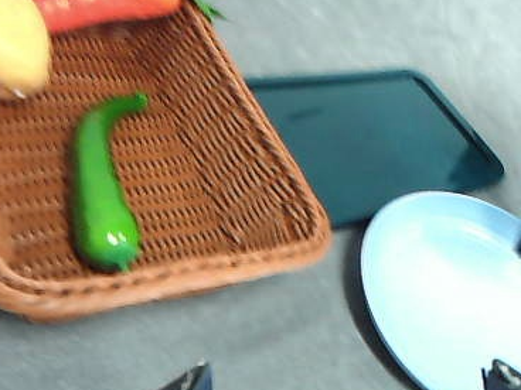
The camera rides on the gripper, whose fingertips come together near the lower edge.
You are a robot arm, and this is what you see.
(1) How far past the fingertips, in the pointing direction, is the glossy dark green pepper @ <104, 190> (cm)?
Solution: 23
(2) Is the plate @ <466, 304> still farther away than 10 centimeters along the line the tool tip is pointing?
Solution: Yes
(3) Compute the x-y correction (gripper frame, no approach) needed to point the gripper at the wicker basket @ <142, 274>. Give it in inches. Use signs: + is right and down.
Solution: -4, 2
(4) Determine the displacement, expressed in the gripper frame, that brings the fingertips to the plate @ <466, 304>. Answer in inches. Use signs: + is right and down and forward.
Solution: 4, 5, 13
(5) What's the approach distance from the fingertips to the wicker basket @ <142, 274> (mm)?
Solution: 167
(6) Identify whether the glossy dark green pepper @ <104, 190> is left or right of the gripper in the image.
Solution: left
